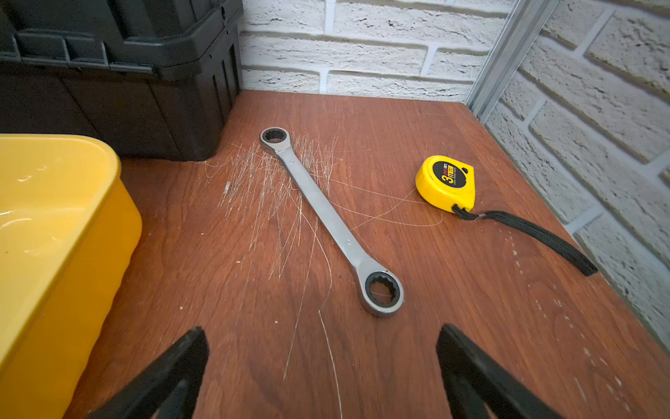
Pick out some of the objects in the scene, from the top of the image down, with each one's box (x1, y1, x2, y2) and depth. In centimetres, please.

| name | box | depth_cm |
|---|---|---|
| black plastic toolbox | [0, 0, 243, 161] | 19.1 |
| silver ratchet wrench | [260, 127, 404, 317] | 18.5 |
| yellow tape measure | [416, 155, 475, 212] | 24.0 |

